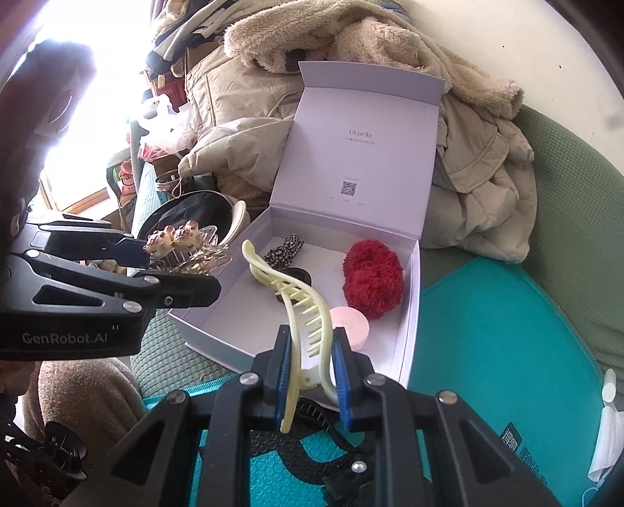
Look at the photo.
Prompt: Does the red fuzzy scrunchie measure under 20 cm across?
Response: yep

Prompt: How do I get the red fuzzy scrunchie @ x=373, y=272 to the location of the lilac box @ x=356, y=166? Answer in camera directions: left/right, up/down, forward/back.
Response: 0.6 cm to the left / 14.7 cm up / 5.1 cm forward

